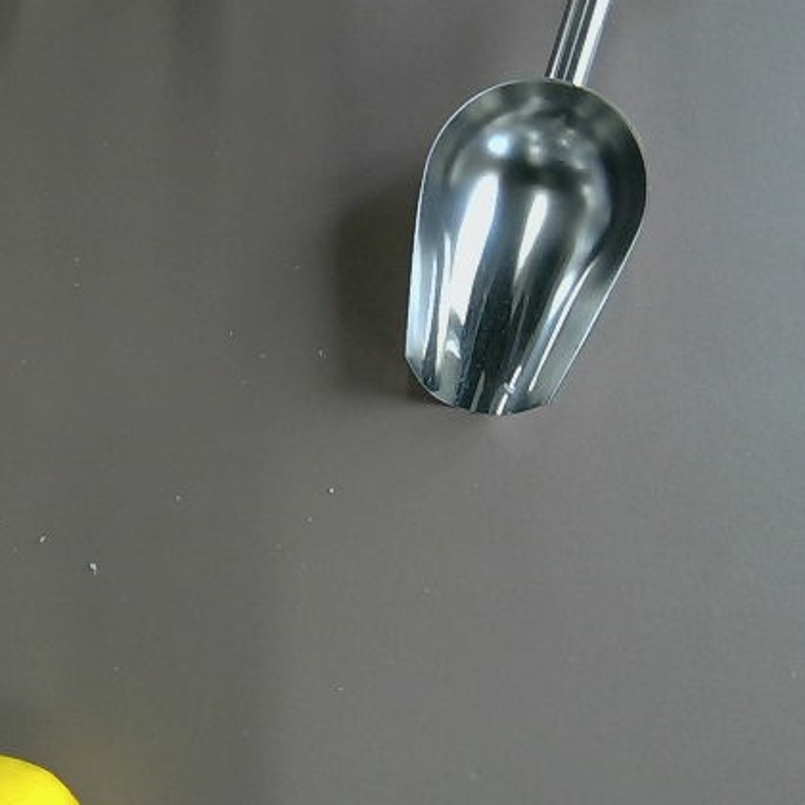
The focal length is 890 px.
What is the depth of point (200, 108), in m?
0.434
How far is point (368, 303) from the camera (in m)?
0.417
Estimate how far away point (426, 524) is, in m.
0.402
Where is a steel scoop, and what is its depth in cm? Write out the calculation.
Position in the image: (526, 267)
Edges: (441, 129), (643, 163)
Apparent span = √((643 − 441)² + (163 − 129)²) = 205 px
True span ≈ 8.7 cm
Depth = focal length × true span ÷ apparent span = 890 × 8.7 ÷ 205 = 37.8 cm
